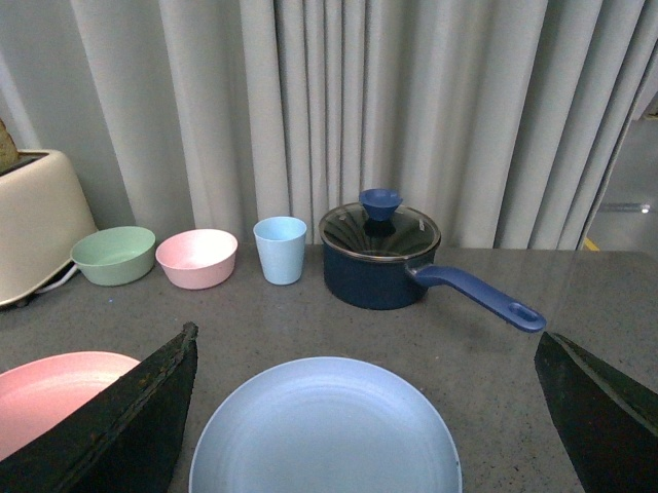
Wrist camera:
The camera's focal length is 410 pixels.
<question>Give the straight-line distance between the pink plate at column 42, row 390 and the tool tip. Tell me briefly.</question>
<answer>roughly 44.8 centimeters</answer>
